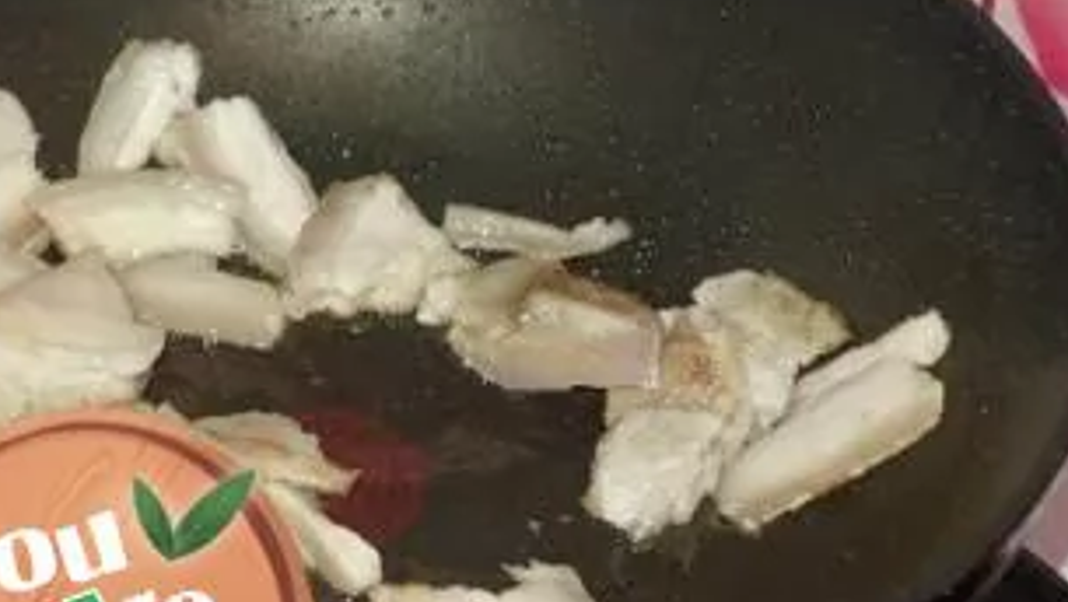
The non-stick pan interior has a depth from the camera of 1.013 m.
A grasp on the cooked meat slice seen at (831, 442) requires a jaw opening of about 0.018 m.
The longest visible dimension of the cooked meat slice seen at (831, 442) is 0.051 m.
